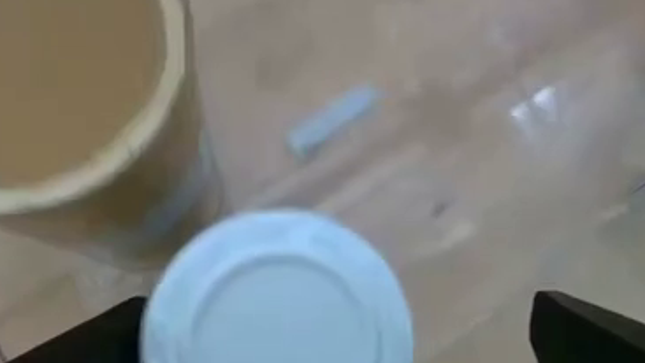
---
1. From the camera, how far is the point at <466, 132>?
217 mm
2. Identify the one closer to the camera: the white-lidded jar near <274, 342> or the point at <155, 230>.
the white-lidded jar near <274, 342>
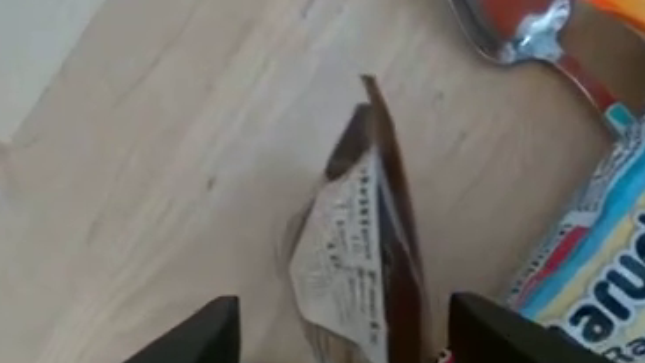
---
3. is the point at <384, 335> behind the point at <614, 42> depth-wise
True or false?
false
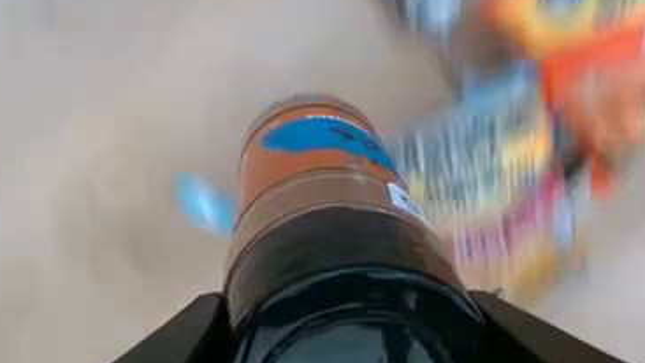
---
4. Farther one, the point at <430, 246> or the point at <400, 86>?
the point at <400, 86>
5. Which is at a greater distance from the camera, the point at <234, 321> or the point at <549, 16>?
the point at <549, 16>
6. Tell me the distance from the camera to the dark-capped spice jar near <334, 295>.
80 mm
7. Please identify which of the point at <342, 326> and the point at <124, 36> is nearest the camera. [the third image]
the point at <342, 326>
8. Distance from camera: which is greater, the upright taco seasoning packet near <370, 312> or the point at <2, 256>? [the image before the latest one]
the point at <2, 256>
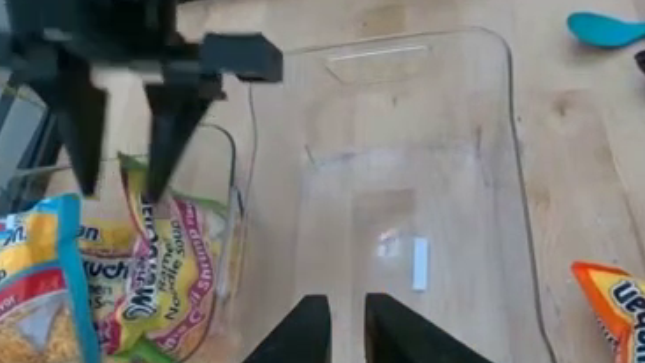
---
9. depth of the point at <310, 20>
587 mm
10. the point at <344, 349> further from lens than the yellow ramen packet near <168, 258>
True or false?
true
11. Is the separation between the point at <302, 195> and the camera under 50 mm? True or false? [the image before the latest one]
false
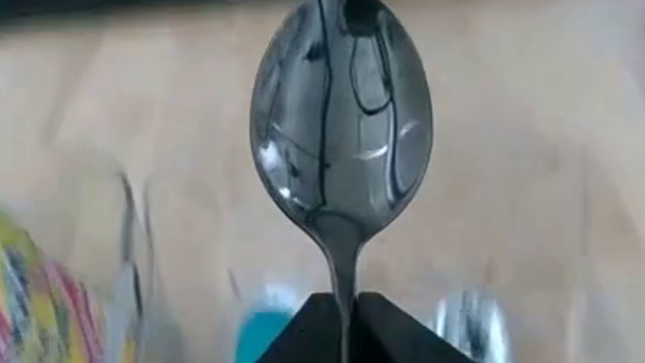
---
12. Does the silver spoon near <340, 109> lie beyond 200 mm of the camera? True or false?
false
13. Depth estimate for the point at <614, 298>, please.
305 mm
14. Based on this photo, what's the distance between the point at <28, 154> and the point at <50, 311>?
240 mm
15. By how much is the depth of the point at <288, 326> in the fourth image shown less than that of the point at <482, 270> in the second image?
109 mm
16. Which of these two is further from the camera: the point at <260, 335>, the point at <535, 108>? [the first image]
the point at <535, 108>
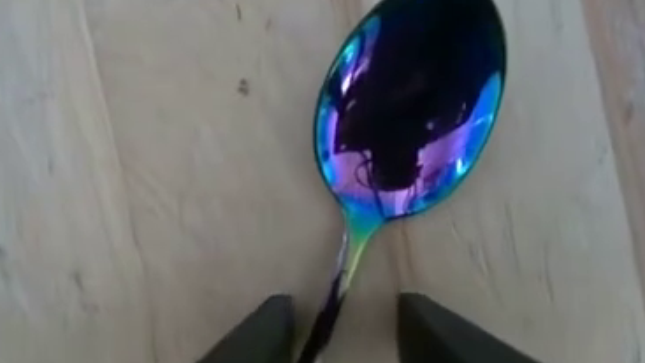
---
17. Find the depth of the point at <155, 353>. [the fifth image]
298 mm
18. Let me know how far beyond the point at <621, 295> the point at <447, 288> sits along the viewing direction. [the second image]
43 mm
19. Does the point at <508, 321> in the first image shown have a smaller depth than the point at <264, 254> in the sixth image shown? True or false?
false
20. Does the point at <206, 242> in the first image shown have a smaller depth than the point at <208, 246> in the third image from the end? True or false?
true
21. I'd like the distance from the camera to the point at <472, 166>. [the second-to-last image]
374 mm
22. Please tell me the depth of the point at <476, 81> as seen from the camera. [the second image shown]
199 mm
